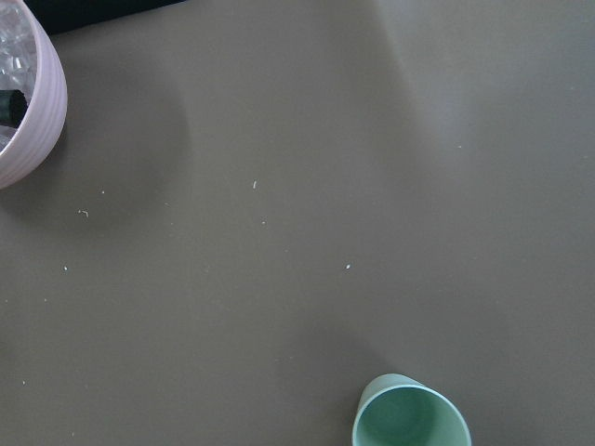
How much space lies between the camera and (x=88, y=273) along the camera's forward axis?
41.6cm

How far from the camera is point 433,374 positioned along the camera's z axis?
0.383 meters

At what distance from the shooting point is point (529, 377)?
14.85 inches

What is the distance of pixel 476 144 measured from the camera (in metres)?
0.409

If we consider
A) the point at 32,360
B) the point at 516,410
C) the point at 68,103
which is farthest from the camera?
the point at 68,103

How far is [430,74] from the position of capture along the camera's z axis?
42.1cm

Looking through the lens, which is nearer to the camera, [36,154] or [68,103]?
[36,154]

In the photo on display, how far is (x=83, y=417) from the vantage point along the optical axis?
397 mm

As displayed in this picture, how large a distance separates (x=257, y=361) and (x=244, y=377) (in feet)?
0.060

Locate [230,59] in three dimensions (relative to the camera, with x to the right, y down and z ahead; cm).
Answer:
(-6.9, -16.8, 43.7)

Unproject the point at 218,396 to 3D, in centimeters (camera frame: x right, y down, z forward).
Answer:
(-7.2, 15.5, 39.2)

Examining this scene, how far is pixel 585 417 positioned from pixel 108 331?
1.419 feet

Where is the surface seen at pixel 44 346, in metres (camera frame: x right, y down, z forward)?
(-0.241, 0.114, 0.409)

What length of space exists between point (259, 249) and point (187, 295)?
8.0cm

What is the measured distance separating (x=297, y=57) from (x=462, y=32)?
0.164 m

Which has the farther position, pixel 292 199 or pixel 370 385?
pixel 292 199

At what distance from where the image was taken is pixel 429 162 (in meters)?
0.409

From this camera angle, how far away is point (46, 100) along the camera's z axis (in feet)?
1.192

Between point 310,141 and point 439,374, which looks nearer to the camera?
point 439,374

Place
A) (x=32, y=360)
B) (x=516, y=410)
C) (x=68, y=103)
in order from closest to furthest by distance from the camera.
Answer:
(x=516, y=410) → (x=32, y=360) → (x=68, y=103)

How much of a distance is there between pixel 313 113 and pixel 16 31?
0.289 meters

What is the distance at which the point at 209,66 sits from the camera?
43.8 centimetres

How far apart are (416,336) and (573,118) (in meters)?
0.254
